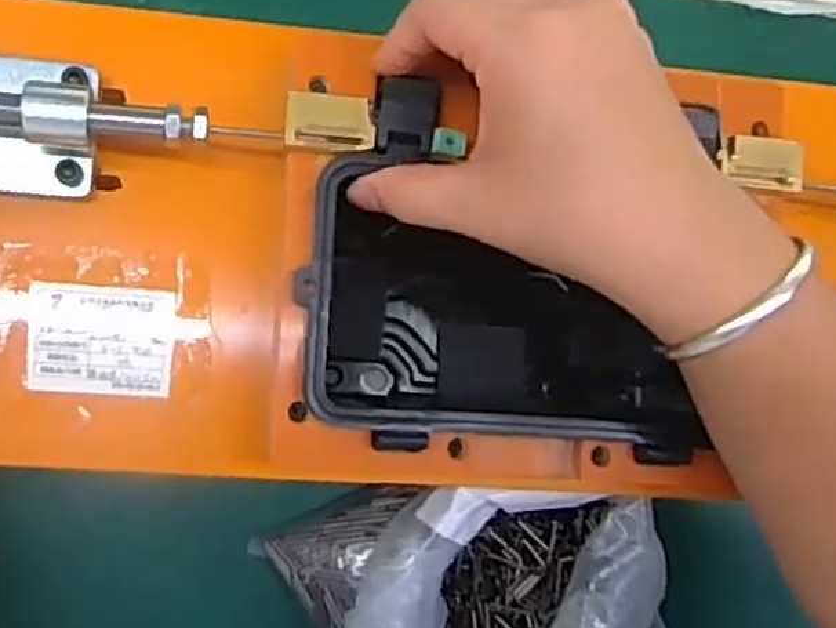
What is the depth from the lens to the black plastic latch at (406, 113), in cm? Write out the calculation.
Edges: (407, 75), (407, 162)
True size parallel to the image plane ≈ 3.2 cm
Size in the image = 162 − 75 = 87 px
Focal length ≈ 890 px
Depth = focal length × true size / size in the image = 890 × 3.2 / 87 = 32.7 cm
